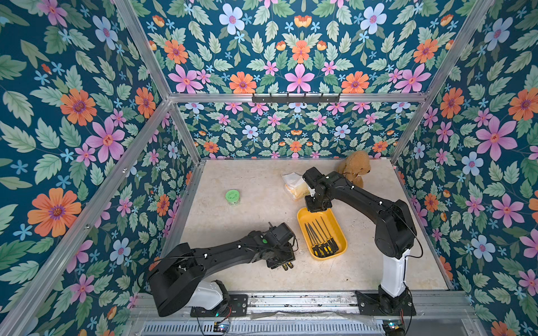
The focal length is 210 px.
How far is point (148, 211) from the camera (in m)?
0.85
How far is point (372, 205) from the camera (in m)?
0.55
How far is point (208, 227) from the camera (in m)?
0.96
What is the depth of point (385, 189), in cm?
110.3
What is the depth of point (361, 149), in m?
1.21
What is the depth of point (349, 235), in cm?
93.6
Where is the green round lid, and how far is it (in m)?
(232, 196), 1.005 m
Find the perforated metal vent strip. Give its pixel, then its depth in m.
(336, 325), 0.716 m
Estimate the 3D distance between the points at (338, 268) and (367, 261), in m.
0.13
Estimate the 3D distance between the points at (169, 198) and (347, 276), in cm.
88.6
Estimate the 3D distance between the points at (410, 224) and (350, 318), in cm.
43.1
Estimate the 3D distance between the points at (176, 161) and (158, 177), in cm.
17.5
